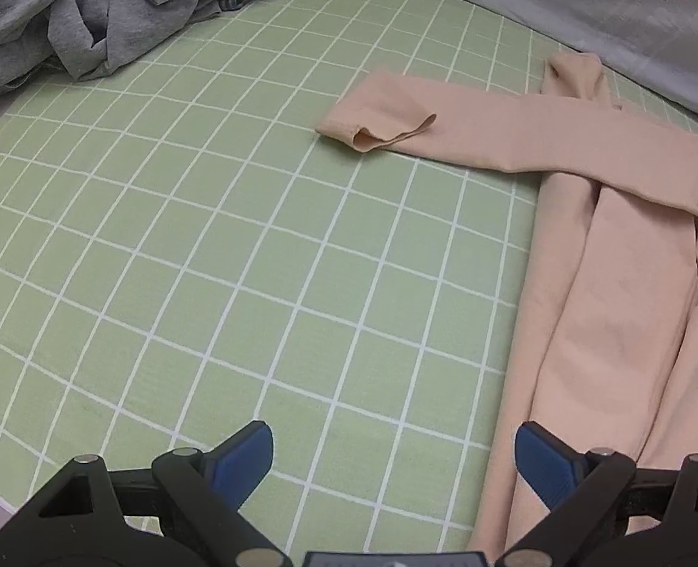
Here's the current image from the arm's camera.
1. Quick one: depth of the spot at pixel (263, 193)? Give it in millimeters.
301 millimeters
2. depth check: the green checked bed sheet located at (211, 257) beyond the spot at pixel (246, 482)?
yes
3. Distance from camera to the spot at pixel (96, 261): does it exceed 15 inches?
no
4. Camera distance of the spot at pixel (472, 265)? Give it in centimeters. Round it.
29 centimeters
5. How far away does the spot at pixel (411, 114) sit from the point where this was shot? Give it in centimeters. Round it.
34 centimeters
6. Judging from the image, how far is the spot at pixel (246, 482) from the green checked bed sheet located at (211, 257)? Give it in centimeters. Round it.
19 centimeters
